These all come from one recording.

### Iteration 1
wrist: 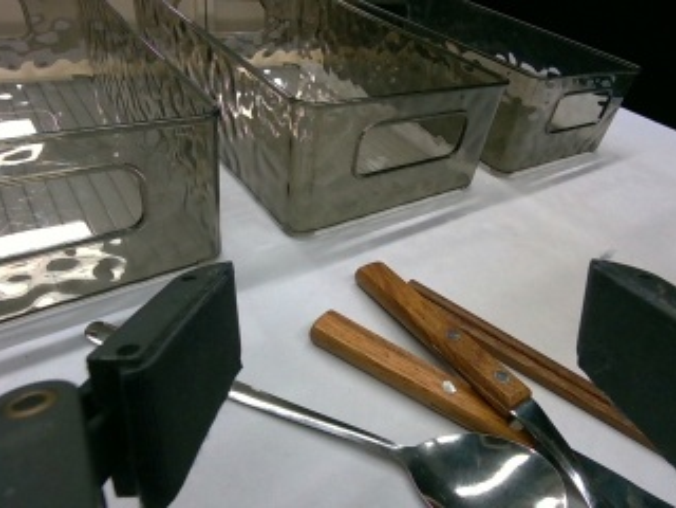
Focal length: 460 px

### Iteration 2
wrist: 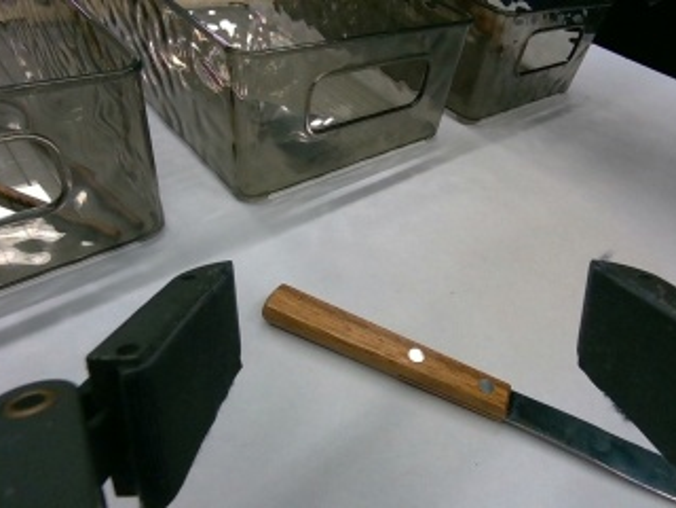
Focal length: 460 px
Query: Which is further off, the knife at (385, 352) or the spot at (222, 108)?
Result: the spot at (222, 108)
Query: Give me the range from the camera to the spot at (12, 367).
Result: 16.2 cm
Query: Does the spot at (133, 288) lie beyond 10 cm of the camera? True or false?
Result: true
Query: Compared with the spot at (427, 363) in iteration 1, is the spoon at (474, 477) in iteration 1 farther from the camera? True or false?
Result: false
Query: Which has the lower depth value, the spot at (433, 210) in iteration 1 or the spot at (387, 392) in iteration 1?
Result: the spot at (387, 392) in iteration 1
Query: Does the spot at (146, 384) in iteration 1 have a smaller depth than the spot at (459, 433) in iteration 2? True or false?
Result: true
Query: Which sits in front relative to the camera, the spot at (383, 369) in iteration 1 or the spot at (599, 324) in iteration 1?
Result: the spot at (599, 324) in iteration 1
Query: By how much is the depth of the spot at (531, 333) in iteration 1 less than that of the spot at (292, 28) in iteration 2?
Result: 18.5 cm
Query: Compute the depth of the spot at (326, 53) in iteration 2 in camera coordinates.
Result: 20.3 cm
